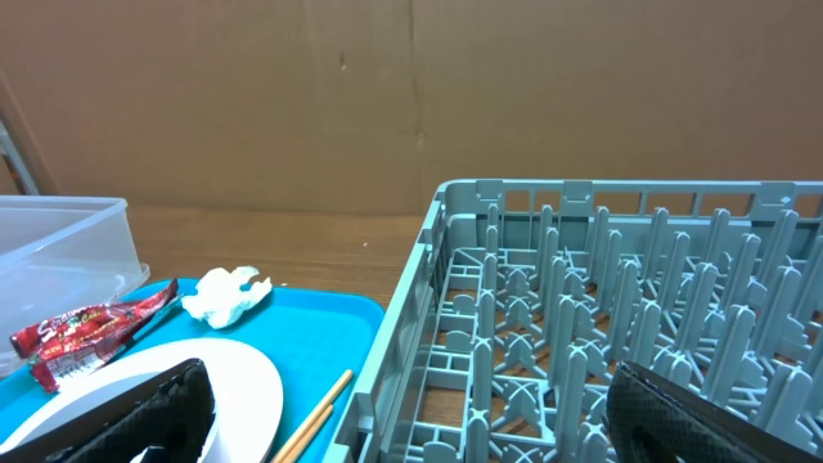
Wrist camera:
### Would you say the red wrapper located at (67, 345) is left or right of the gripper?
left

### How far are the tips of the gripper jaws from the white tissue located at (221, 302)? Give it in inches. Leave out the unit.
14.3

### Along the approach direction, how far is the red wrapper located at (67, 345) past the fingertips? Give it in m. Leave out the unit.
0.208

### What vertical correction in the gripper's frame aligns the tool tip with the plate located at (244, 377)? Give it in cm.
down 17.1

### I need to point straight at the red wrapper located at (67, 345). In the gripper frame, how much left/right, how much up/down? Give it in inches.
left 11.6 and down 6.6

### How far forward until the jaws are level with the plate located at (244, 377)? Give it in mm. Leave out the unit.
177

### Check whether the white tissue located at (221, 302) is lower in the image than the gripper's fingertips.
no

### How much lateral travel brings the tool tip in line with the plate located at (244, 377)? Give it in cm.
left 12.9

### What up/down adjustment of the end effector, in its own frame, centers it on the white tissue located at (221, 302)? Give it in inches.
down 6.4

